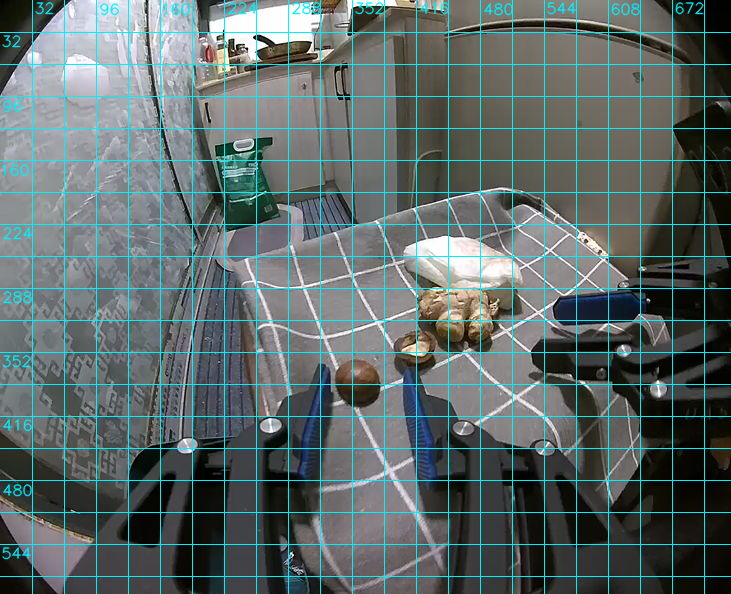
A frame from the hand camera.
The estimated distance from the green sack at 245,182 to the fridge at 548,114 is 1220 millimeters.
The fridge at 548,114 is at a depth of 199 millimeters.
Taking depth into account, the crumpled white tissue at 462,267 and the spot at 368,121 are 637 millimeters apart.
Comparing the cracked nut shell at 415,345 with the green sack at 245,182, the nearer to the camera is the cracked nut shell.
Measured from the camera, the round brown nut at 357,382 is 120 millimeters away.
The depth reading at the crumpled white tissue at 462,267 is 162 millimeters.
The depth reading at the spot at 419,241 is 196 millimeters.
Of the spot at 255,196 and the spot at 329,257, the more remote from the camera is the spot at 255,196.
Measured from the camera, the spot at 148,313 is 514 millimeters away.
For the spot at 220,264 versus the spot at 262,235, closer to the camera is the spot at 220,264.
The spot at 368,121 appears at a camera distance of 616 millimeters.
